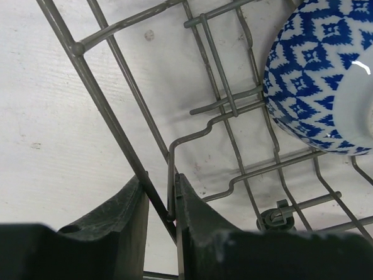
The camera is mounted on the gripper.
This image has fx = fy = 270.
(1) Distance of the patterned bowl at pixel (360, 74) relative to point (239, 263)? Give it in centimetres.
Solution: about 13.2 centimetres
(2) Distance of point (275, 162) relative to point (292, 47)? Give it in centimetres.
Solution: about 10.8 centimetres
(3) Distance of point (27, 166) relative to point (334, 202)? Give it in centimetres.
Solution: about 27.4 centimetres
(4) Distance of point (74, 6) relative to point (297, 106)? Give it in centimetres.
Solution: about 14.9 centimetres
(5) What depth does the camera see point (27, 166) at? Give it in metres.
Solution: about 0.223 metres
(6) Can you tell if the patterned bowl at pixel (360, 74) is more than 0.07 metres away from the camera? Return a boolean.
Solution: true
